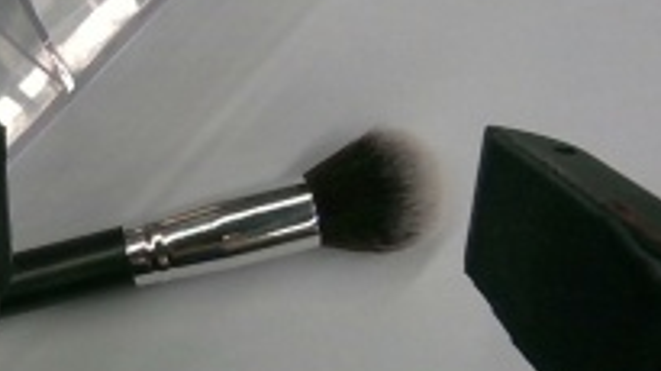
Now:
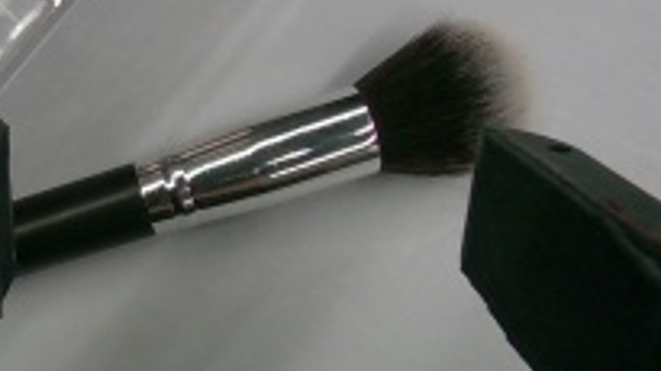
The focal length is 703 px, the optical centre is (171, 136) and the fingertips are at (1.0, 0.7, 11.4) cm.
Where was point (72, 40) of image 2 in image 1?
[78, 121]
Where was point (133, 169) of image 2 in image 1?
[121, 231]
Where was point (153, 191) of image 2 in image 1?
[136, 251]
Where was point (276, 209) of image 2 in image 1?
[236, 272]
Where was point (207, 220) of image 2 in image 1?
[179, 277]
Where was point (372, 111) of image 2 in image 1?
[315, 198]
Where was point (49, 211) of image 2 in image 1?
[49, 261]
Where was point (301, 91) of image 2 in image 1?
[261, 177]
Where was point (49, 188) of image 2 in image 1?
[50, 243]
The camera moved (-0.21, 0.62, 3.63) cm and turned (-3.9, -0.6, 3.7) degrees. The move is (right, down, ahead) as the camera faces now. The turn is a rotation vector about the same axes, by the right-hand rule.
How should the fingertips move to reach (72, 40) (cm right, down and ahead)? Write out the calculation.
Match in image 1: (78, 121)
Lens distortion: small
With the camera's turn undone = (78, 121) rotated by (3.9, 0.6, -3.7) degrees = (83, 79)
Disparity in y = 79 - 40 = 39 px
Pixels from centre = 79 - 136 = -57 px
Depth = (focal length * move down - pixels from centre * move ahead) / disparity = (703 * 0.62 - (-57) * 3.63) / 39 = (435.86 - (-206.91)) / 39 = 642.77 / 39 = 16.5 cm
Right of the camera = (x - centre x) * depth / focal length = (72 - 171) * 16.5 / 703 = -2.3 cm
Down from the camera = (y - centre y) * depth / focal length = (40 - 136) * 16.5 / 703 = -2.3 cm
From the fingertips = (right, down, depth) - fingertips = (-2.3, -2.3, 16.5) - (1.0, 0.7, 11.4) = (-3.3, -3.0, 5.1) cm
Would the fingertips close on that exact spot? no
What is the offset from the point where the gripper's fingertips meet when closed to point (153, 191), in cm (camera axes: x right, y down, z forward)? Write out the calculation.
Match in image 1: (136, 251)
Lens distortion: small, but the parallax is too slight for a reliable depth
Depth ~ 14.9 cm
Right of the camera = (x - centre x) * depth / focal length = (153 - 171) * 14.9 / 703 = -0.4 cm
Down from the camera = (y - centre y) * depth / focal length = (191 - 136) * 14.9 / 703 = 1.2 cm
From the fingertips = (right, down, depth) - fingertips = (-0.4, 1.2, 14.9) - (1.0, 0.7, 11.4) = (-1.4, 0.5, 3.5) cm
Would the fingertips close on that exact spot? no
